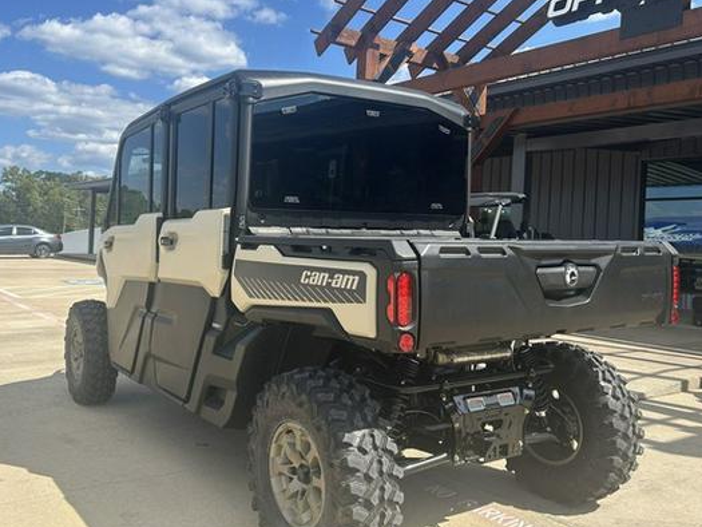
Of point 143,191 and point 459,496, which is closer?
point 459,496

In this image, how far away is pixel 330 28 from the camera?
1335 cm

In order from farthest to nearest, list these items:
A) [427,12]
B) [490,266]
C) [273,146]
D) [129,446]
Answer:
[427,12]
[129,446]
[273,146]
[490,266]

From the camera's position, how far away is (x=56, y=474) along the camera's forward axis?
4.01 meters

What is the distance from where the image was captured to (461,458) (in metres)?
3.18

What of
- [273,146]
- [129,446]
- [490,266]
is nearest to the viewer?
[490,266]

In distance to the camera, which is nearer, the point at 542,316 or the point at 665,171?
the point at 542,316

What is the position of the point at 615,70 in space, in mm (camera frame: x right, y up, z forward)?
(4463, 3265, 11877)

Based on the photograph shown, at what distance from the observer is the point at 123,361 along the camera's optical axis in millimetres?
4772

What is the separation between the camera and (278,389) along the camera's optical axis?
307 centimetres

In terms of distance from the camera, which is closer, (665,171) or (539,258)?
(539,258)

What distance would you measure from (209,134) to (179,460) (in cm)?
207

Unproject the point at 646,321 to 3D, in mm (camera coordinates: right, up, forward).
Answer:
(1475, -292, 3511)

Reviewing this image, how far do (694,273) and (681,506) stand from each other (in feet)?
37.5

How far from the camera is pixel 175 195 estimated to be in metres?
4.20

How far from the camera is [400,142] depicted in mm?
4069

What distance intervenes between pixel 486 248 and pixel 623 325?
42.4 inches

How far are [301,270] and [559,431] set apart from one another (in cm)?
190

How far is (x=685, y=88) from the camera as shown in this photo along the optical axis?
9522 mm

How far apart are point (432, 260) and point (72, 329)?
13.0ft

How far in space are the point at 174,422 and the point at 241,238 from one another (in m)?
2.39

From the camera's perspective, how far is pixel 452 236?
4.31 metres

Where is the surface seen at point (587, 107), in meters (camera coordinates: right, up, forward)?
(3.59, 2.37, 10.67)
